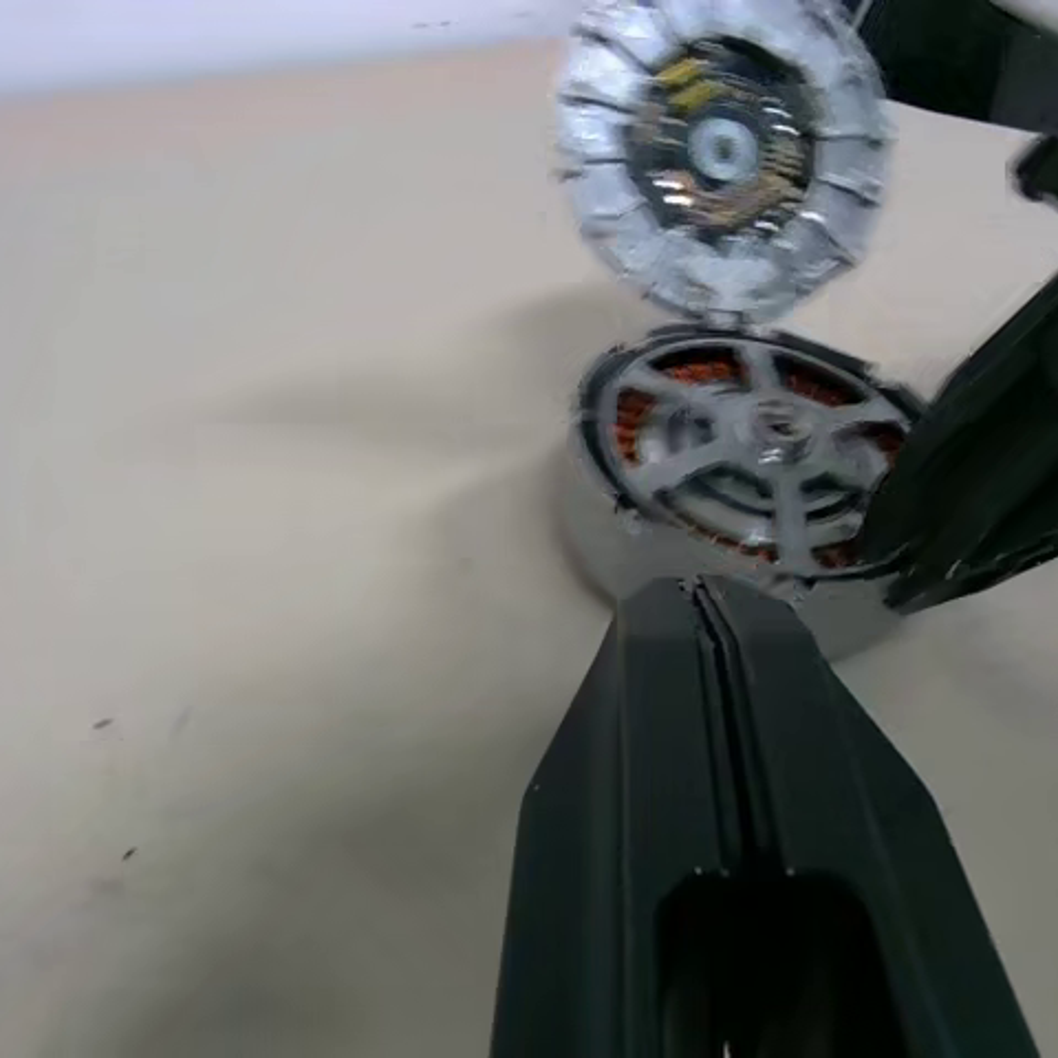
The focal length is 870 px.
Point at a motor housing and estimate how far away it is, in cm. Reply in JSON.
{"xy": [640, 538], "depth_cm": 16.5}
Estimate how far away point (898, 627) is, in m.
0.192
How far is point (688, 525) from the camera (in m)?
0.169
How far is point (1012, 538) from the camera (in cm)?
16.2
